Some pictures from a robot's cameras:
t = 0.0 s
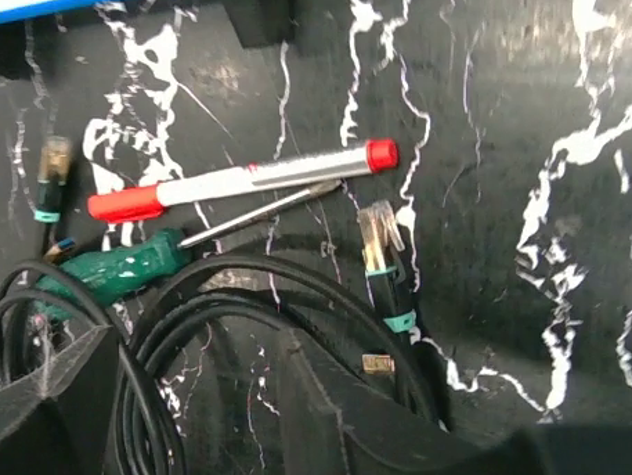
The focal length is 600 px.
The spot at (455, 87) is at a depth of 20.1 cm.
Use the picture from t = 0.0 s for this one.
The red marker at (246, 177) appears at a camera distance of 23.3 cm.
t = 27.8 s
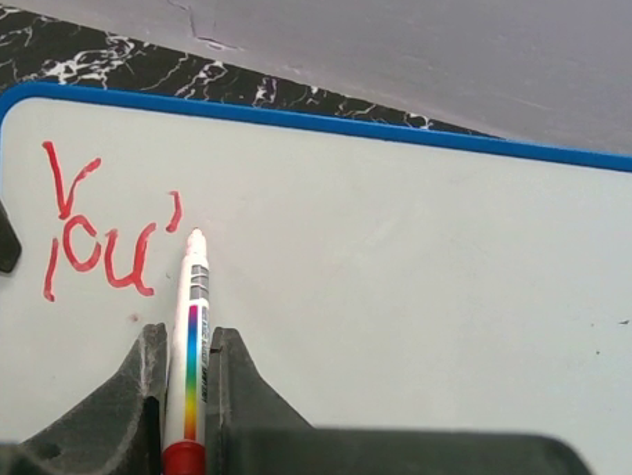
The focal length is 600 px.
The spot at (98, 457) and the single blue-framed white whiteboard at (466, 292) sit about 20.6 cm from each other.
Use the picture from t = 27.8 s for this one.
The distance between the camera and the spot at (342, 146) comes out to 23.3 cm.
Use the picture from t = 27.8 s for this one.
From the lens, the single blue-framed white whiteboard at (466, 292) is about 25.2 cm away.
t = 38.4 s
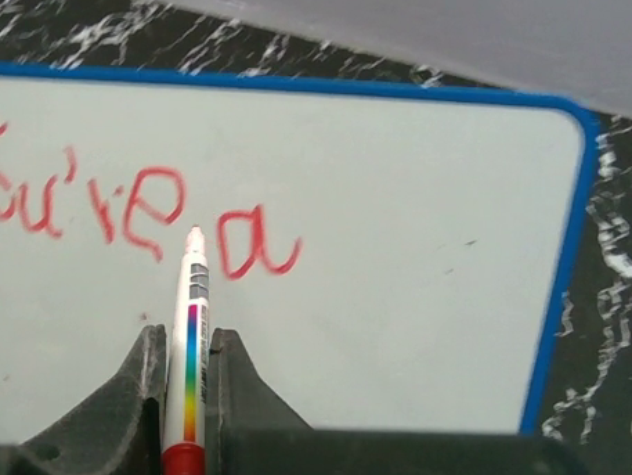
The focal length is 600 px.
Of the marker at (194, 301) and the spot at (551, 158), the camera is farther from the spot at (551, 158).
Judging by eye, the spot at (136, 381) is 9.8 cm from the camera.
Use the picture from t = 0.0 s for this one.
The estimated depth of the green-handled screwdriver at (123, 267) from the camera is 24.8 cm.
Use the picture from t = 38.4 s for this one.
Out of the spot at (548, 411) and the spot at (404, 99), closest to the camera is the spot at (404, 99).
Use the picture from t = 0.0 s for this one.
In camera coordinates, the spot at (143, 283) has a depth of 24.9 cm.
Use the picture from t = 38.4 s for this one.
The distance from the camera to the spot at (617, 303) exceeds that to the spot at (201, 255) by 22.5 cm.
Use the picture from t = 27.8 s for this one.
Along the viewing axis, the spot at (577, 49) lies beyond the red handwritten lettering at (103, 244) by 32.4 cm.
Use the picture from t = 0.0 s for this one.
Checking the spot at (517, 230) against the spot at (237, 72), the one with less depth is the spot at (517, 230).
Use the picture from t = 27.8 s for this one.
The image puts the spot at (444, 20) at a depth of 57.0 cm.
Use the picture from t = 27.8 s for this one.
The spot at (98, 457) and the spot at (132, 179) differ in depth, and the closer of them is the spot at (98, 457).
